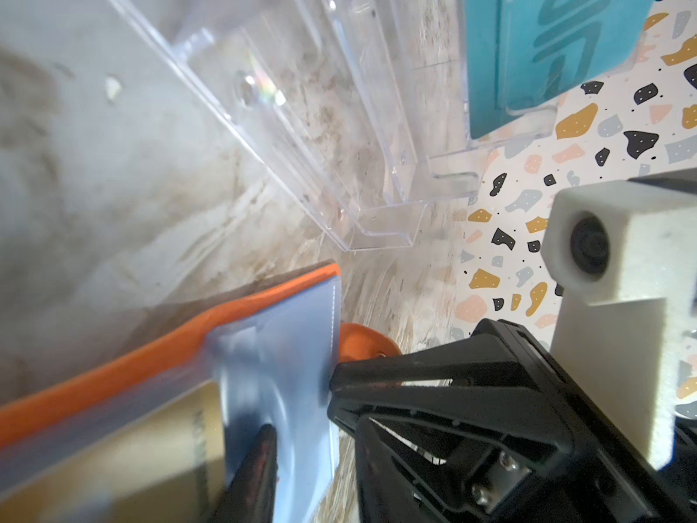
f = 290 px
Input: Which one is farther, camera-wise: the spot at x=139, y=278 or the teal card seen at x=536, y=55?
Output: teal card seen at x=536, y=55
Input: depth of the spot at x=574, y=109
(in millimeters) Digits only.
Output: 576
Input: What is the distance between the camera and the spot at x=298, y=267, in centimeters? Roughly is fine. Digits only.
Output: 11
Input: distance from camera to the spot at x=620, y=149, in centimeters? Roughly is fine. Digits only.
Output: 56
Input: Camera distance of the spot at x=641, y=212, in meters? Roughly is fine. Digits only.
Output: 0.09
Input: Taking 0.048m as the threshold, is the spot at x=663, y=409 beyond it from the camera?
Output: yes
